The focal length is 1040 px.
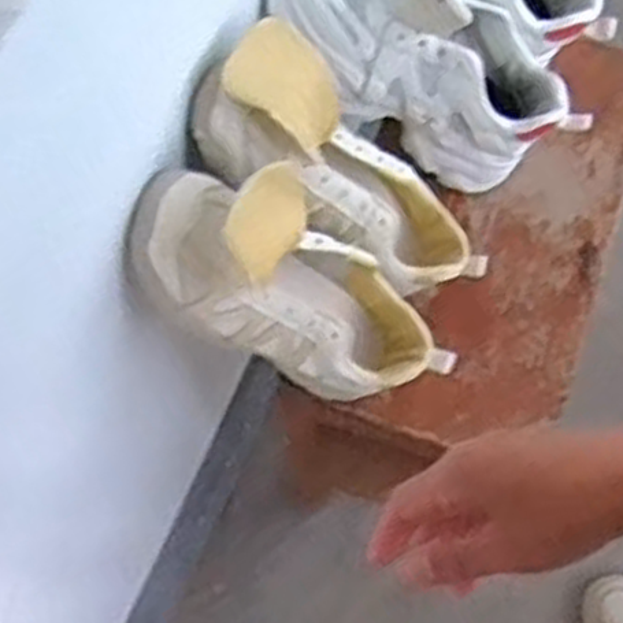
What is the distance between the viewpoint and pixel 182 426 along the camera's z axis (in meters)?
0.963

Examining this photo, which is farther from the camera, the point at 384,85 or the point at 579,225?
the point at 579,225

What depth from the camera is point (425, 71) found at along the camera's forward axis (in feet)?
2.395

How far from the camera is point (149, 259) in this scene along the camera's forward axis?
25.91 inches

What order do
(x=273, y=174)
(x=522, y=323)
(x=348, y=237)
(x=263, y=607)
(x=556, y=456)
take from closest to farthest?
(x=556, y=456)
(x=273, y=174)
(x=348, y=237)
(x=522, y=323)
(x=263, y=607)

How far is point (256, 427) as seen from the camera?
126.4 centimetres

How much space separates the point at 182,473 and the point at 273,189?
455 mm

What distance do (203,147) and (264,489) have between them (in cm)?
68.2

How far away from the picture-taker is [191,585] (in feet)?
4.028

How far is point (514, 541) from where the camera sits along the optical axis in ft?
1.299

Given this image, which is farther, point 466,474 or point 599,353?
point 599,353

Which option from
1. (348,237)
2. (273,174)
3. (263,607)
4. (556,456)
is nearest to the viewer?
(556,456)

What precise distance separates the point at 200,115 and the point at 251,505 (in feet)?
2.304

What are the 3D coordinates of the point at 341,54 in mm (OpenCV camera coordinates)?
(21, -182, 734)

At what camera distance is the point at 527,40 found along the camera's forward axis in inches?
30.92

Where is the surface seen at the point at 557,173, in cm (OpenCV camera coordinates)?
(20.3, -11.4, 84.7)

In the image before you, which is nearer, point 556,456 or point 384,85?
point 556,456

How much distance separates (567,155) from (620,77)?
96 mm

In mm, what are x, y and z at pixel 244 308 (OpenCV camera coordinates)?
(-43, -2, 679)

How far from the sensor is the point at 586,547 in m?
0.382

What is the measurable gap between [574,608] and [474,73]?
0.719 m

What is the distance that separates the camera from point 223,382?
101.3cm

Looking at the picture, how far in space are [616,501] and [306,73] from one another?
1.310ft
